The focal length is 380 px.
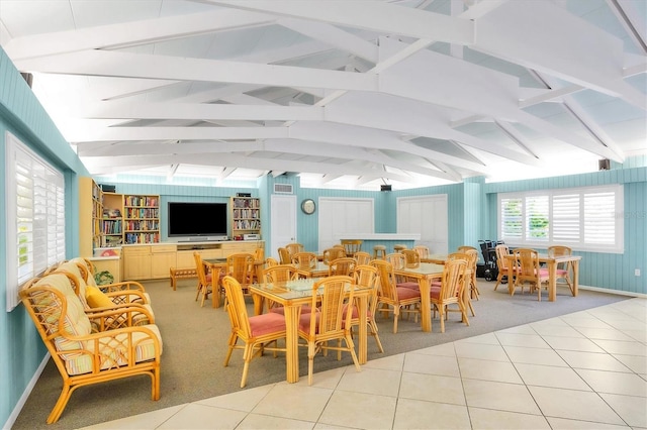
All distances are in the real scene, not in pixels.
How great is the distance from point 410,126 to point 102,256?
536 centimetres

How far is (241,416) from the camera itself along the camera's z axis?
2721mm

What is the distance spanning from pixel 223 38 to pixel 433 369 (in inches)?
151

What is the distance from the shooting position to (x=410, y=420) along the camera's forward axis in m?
2.65

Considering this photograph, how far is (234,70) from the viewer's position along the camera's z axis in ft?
11.4

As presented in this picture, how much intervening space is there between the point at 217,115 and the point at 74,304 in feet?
8.29

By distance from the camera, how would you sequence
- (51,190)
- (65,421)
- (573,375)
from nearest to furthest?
(65,421), (573,375), (51,190)

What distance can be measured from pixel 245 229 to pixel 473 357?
784 cm

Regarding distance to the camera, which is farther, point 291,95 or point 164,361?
point 291,95

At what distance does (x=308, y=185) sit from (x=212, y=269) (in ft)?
19.9

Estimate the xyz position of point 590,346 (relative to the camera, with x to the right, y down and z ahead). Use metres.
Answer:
(2.97, 1.46, 4.19)

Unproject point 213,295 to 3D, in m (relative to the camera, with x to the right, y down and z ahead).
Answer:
(-1.78, 1.31, 6.14)

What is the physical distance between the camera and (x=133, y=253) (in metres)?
8.81

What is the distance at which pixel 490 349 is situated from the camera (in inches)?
161

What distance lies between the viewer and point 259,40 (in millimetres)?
4051

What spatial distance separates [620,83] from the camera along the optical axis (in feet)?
13.6

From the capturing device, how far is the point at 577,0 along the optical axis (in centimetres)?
388

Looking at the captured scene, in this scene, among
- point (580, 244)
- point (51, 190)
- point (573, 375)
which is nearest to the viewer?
point (573, 375)

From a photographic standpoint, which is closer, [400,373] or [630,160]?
[400,373]

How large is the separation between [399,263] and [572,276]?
4.74 meters

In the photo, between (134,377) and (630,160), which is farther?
(630,160)

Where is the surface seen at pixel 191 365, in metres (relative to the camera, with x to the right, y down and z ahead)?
(-1.27, 1.46, 3.65)

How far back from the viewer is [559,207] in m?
8.24
